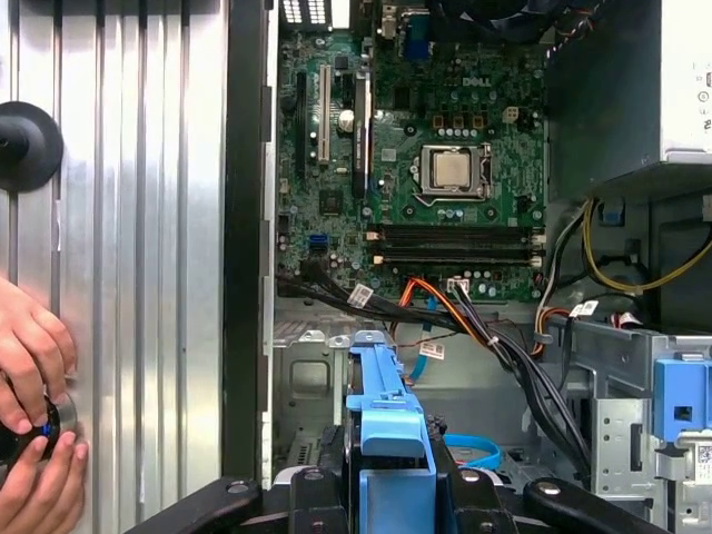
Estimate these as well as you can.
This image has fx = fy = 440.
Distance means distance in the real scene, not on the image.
[INFO] spatial distance pixel (x=661, y=451) to pixel (x=648, y=99): 8.5 inches
[INFO] 3D dist pixel (x=244, y=427) to pixel (x=457, y=327): 7.3 inches
[INFO] camera range to pixel (x=661, y=451): 10.2 inches
[INFO] distance between pixel (x=115, y=304) and pixel (x=460, y=314): 12.5 inches
[INFO] farther target (pixel (x=648, y=99), pixel (x=457, y=327)): Pixel (x=457, y=327)
